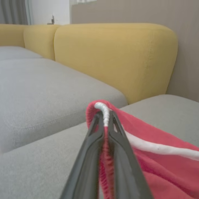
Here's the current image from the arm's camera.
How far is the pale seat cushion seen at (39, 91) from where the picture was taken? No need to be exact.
62cm.
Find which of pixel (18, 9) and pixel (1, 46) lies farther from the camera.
Pixel (18, 9).
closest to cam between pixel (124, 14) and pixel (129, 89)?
Pixel (129, 89).
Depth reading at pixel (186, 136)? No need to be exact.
34cm.
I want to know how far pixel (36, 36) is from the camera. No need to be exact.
177cm.
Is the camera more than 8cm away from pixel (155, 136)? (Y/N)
Y.
